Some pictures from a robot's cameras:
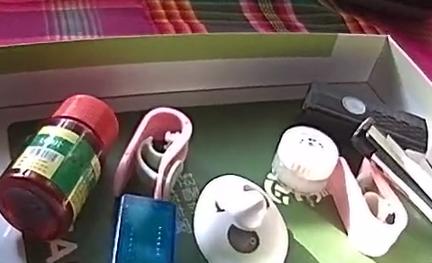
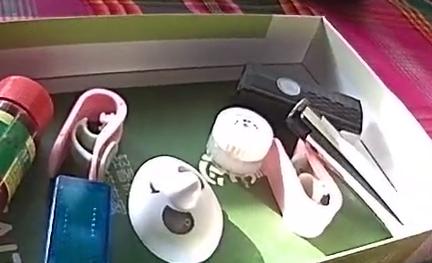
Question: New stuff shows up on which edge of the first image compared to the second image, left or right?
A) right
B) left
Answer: B)

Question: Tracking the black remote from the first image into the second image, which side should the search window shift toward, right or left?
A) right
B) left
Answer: B)

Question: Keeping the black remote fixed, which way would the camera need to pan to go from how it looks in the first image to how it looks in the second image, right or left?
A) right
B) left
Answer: A)

